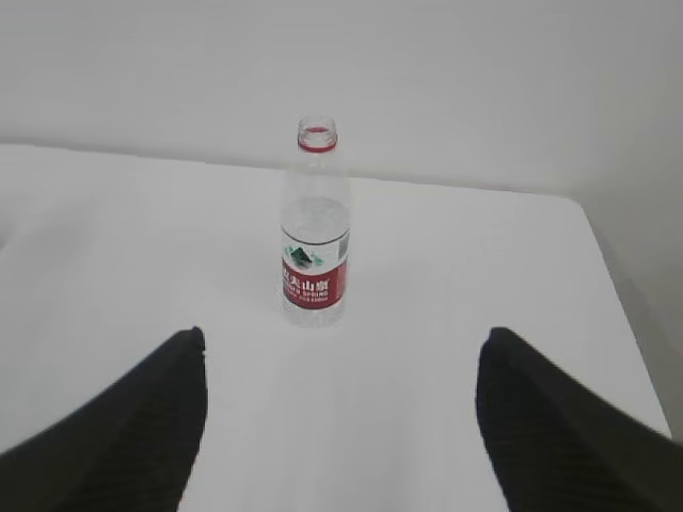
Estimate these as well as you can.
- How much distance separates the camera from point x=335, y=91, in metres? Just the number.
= 0.649
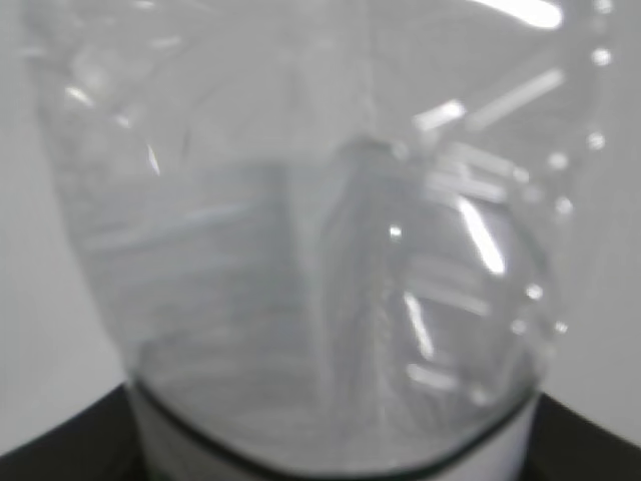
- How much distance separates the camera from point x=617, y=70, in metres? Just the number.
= 0.357
